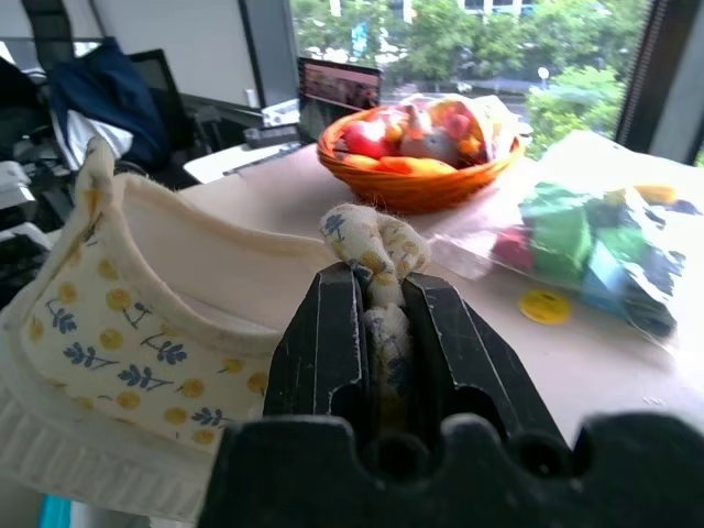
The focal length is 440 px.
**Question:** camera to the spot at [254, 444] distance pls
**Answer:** 5.6 centimetres

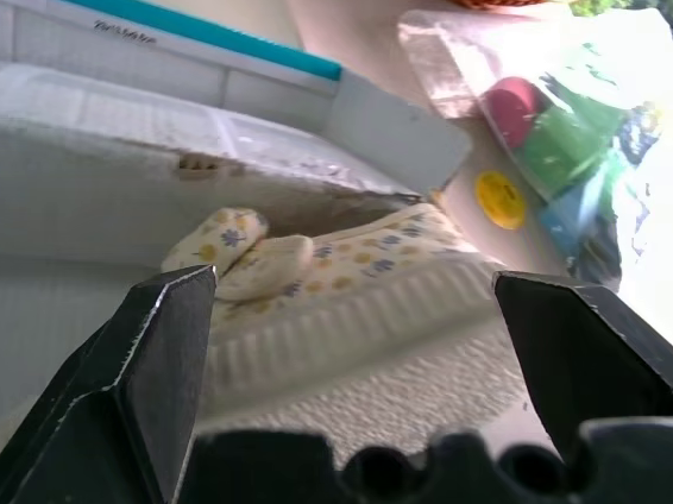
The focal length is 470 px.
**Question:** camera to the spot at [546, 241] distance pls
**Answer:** 33.6 centimetres

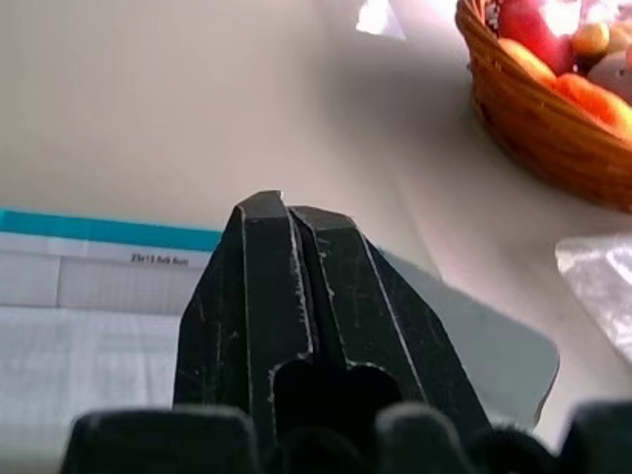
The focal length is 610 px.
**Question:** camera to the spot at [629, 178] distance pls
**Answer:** 39.4 centimetres

